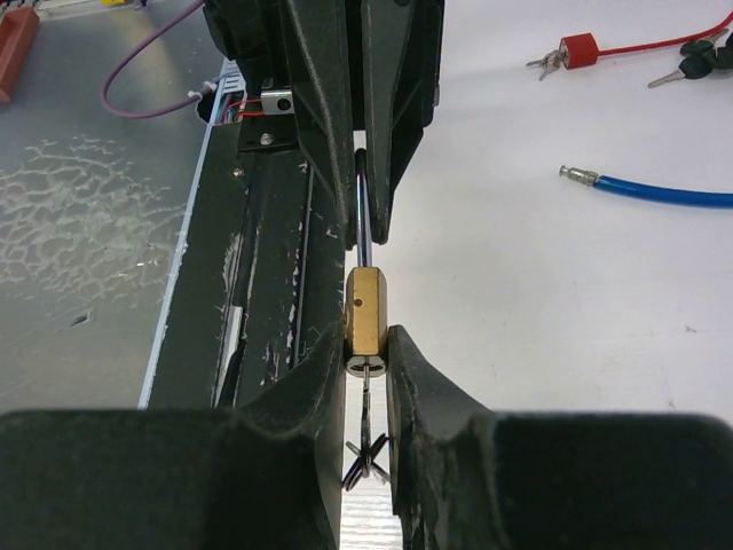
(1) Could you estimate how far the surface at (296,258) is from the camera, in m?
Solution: 0.419 m
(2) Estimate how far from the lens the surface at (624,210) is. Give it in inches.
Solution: 15.3 in
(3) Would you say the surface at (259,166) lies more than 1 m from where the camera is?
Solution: No
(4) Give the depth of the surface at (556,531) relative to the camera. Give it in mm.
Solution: 29 mm
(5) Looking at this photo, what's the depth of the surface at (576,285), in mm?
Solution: 363 mm
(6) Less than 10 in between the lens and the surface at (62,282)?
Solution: No
